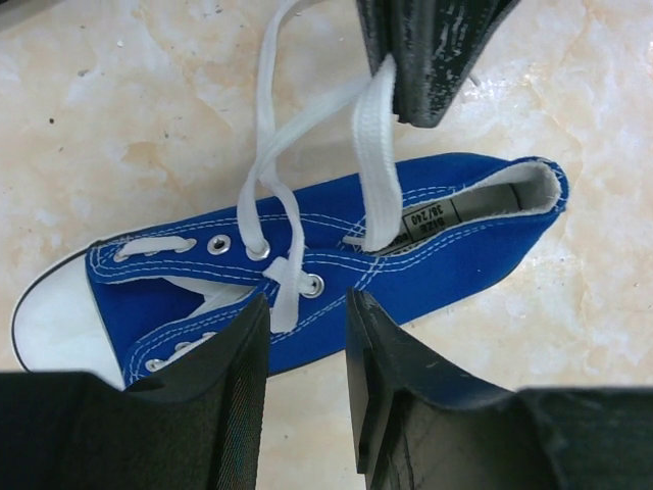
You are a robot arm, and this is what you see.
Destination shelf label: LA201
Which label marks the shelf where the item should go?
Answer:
LA201
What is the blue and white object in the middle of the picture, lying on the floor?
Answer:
A sneaker
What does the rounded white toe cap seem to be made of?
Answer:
It seems to be made of rubber.
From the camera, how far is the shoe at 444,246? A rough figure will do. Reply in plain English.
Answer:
The camera's distance to the shoe at 444,246 comes out to 18 centimeters.
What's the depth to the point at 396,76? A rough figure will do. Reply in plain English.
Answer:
The camera's distance to the point at 396,76 comes out to 11 centimeters.
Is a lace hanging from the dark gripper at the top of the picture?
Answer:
Yes, it is.
